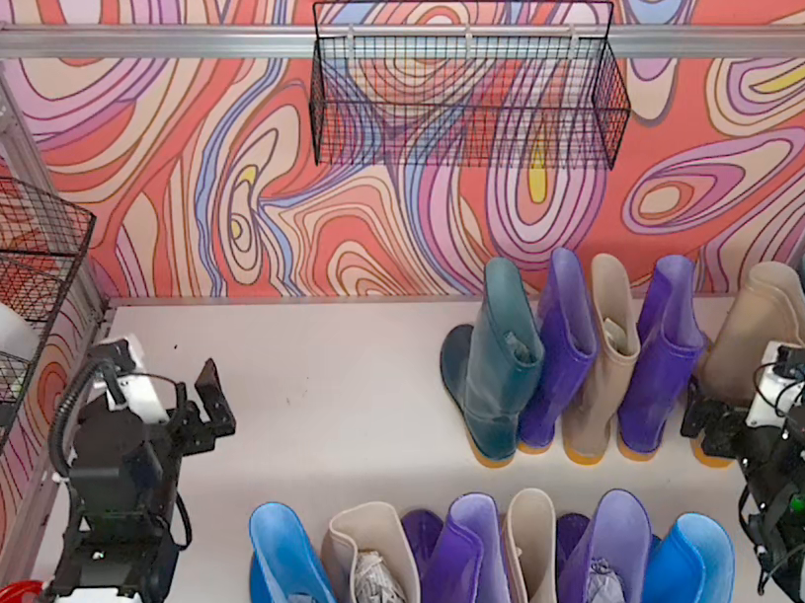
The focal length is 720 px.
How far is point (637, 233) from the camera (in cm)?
117.9
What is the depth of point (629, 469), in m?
1.02
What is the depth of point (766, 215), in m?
1.15
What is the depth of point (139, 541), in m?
0.62
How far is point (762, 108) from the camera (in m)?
1.01
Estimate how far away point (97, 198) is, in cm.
109.5
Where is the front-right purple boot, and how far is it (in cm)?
(602, 559), 75.4 cm
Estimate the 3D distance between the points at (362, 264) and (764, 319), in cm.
62.3
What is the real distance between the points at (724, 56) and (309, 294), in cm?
71.8
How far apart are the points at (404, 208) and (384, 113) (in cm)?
16.0
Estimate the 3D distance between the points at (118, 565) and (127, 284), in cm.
77.1
